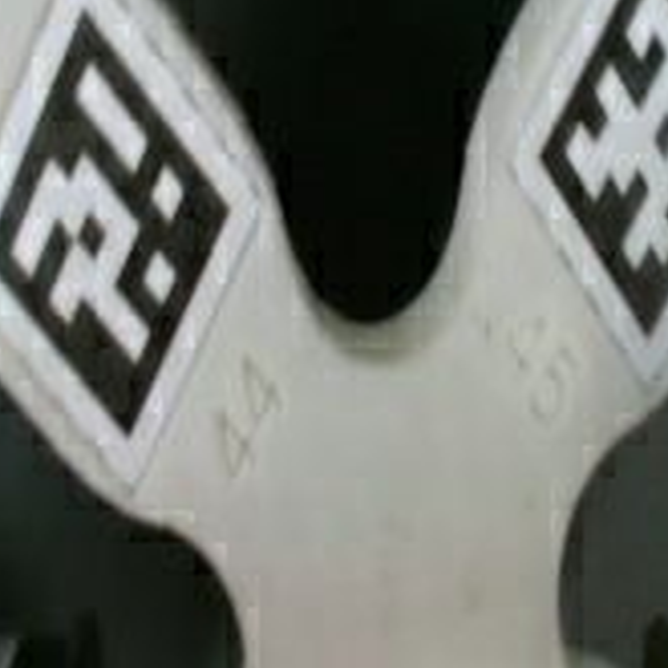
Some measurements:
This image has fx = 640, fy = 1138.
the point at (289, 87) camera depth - 4.4 inches
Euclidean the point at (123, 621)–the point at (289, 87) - 2.5 inches
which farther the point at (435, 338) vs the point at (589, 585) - the point at (589, 585)
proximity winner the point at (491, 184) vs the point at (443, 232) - the point at (491, 184)
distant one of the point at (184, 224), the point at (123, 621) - the point at (123, 621)
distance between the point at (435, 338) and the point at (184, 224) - 1.2 inches
